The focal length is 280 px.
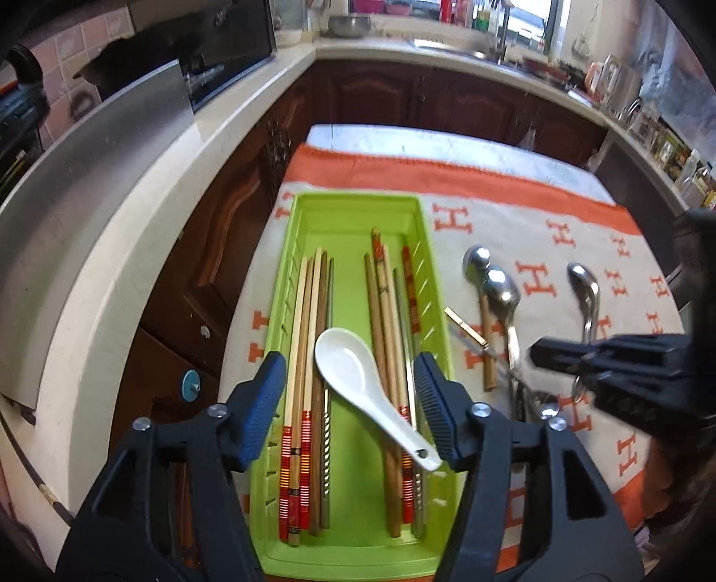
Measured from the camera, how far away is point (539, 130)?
703 millimetres

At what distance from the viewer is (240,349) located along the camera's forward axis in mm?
205

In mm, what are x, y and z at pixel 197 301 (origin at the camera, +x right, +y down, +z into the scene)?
(-172, 22, 274)

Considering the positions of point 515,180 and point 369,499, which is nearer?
point 369,499

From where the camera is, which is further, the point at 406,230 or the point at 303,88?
the point at 303,88

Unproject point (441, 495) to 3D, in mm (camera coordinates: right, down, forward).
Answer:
(57, 134, 127)

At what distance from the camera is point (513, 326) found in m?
0.222

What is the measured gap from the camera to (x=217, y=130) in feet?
0.786

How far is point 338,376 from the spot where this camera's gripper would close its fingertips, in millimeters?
69

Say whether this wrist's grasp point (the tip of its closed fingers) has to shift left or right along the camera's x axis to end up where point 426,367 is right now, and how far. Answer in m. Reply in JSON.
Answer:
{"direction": "right", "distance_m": 0.031}

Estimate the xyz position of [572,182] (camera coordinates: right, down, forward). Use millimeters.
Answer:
(449, -202, 398)

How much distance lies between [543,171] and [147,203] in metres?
0.601

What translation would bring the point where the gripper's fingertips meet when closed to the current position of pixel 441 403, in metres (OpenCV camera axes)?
(0.030, 0.006, -0.049)

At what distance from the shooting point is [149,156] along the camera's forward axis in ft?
0.655

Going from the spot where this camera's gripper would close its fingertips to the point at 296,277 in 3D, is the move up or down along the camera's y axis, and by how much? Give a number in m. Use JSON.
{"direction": "up", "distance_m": 0.038}

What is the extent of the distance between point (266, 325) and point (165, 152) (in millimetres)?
217

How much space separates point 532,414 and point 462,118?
0.888 m

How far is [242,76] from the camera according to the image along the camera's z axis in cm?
38.0

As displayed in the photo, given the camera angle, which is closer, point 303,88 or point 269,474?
point 269,474

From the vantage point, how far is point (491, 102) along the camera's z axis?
670 millimetres

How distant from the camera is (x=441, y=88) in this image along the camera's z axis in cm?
66.3

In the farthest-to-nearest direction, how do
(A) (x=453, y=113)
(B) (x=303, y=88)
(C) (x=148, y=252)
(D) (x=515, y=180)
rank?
(A) (x=453, y=113), (B) (x=303, y=88), (D) (x=515, y=180), (C) (x=148, y=252)

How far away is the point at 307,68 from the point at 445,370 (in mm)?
722

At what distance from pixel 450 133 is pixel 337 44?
1.555 ft

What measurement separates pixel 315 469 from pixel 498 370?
0.537ft

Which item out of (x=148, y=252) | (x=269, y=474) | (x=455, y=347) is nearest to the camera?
(x=269, y=474)

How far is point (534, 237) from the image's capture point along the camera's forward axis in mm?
289
